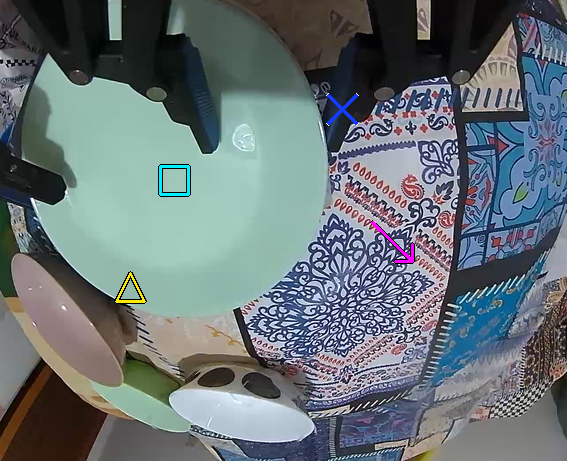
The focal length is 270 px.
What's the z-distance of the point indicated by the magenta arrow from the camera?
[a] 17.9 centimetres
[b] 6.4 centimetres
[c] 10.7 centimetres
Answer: [a] 17.9 centimetres
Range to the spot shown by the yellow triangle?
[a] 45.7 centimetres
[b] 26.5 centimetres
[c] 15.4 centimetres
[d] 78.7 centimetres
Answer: [c] 15.4 centimetres
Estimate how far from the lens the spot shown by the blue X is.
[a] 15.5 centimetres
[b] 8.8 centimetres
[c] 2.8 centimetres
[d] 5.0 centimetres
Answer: [b] 8.8 centimetres
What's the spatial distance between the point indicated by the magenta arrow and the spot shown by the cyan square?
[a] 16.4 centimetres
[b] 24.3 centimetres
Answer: [a] 16.4 centimetres
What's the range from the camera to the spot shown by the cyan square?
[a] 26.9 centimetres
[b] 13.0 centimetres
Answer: [b] 13.0 centimetres
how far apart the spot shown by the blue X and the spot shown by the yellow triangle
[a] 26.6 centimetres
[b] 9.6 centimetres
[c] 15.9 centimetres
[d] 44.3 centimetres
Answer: [c] 15.9 centimetres
